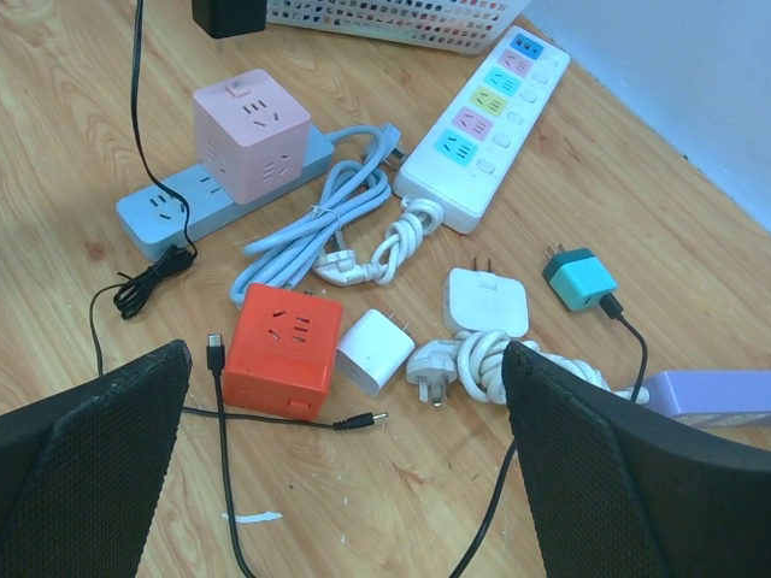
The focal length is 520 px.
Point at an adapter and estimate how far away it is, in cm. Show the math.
Position in the image: (375, 348)
Endpoints: (349, 378), (394, 325)
Size in the image = sqrt((394 - 349)**2 + (378 - 325)**2) = 70 px
Actual size ~ 4.7 cm
Distance = focal length * actual size / size in the image = 520 * 4.7 / 70 = 34.9 cm
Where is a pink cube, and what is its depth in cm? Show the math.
Position in the image: (251, 119)
Endpoints: (233, 78), (273, 189)
Size in the image = sqrt((273 - 233)**2 + (189 - 78)**2) = 118 px
Actual size ~ 7.9 cm
Distance = focal length * actual size / size in the image = 520 * 7.9 / 118 = 34.8 cm
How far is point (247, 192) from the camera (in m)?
0.366
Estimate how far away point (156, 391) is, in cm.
12.5
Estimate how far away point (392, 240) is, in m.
0.401
